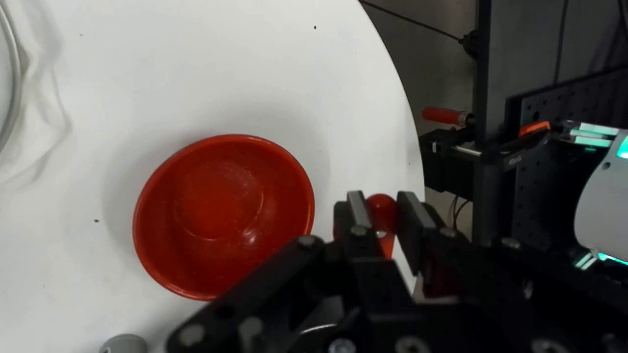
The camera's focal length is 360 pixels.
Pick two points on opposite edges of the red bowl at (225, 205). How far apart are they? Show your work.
Real size ≈ 15.6 cm
Edges: (141, 262), (293, 157)
Apparent size = √((293 - 141)² + (262 - 157)²) = 185 px
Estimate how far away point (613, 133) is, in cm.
45.4
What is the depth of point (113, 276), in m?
0.348
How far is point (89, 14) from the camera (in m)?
0.285
